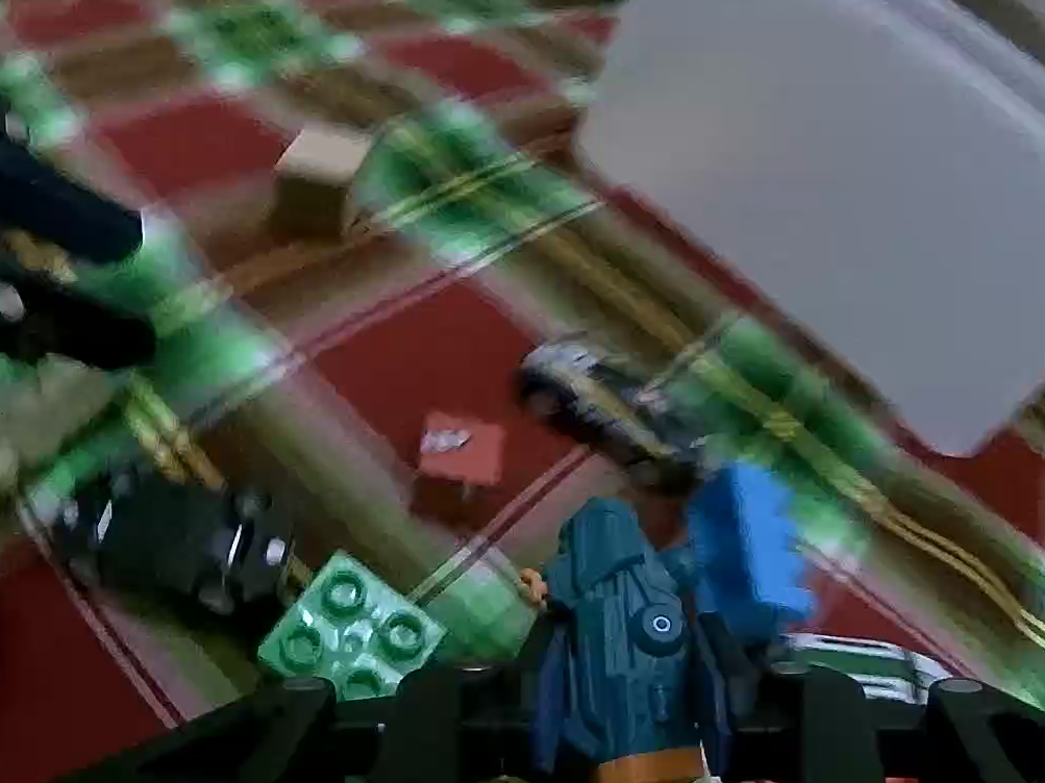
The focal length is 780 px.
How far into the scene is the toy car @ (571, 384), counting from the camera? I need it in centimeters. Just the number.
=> 23.0
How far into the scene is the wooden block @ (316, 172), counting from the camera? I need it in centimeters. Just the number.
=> 24.1
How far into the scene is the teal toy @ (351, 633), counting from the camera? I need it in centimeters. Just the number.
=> 15.2
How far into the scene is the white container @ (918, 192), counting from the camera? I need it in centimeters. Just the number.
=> 25.8
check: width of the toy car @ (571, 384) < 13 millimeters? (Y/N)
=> N
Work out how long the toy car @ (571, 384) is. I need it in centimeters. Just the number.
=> 6.3
